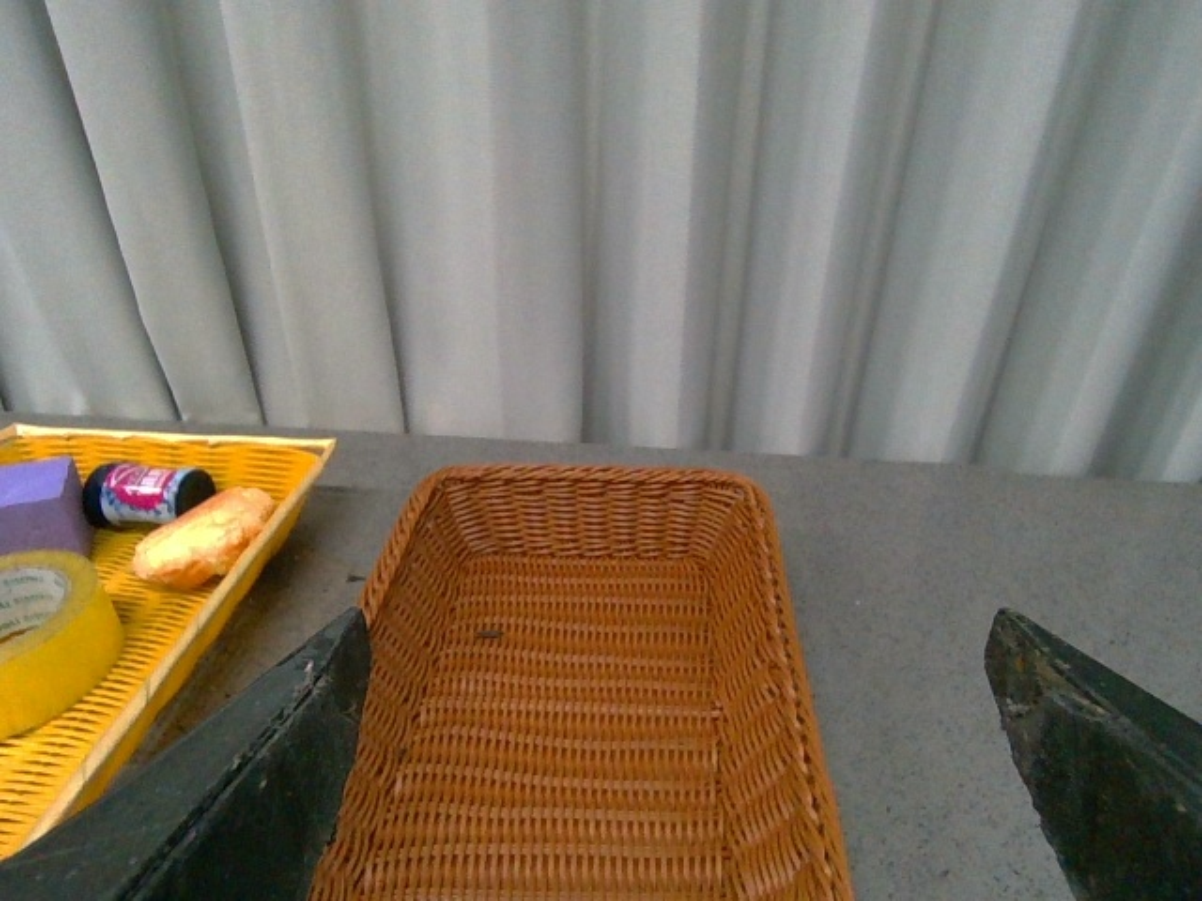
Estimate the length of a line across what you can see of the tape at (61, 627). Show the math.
True size ≈ 10.0 cm
Edges: (61, 552), (61, 712)
Apparent size = 712 − 552 = 160 px
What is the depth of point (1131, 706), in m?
0.079
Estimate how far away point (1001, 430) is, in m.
0.704
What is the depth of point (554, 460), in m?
0.687
